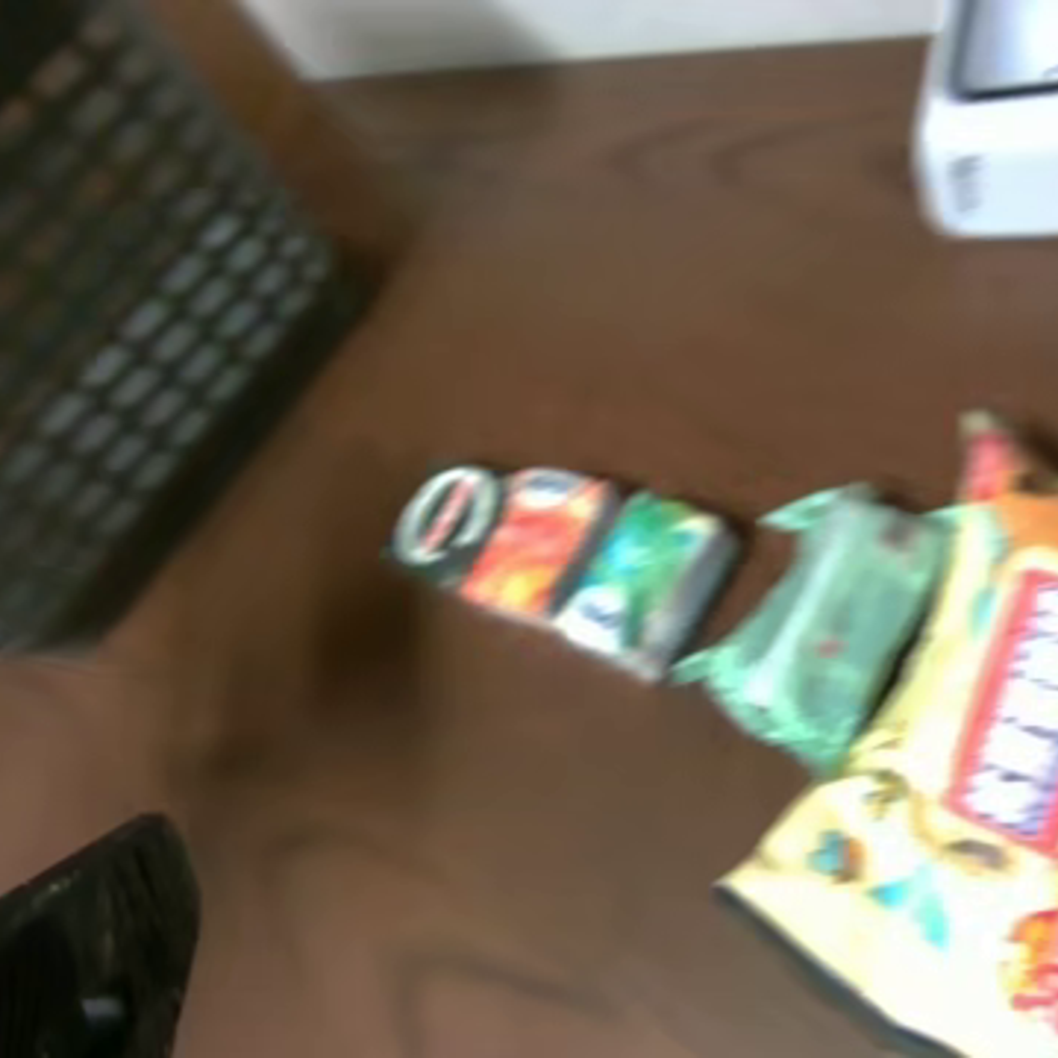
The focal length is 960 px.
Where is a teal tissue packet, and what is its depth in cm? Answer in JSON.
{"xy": [794, 674], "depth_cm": 34.1}
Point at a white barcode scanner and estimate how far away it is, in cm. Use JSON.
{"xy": [1030, 121], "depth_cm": 39.2}
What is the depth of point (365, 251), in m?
0.722
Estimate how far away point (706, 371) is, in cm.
49.3
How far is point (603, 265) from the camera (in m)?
0.577
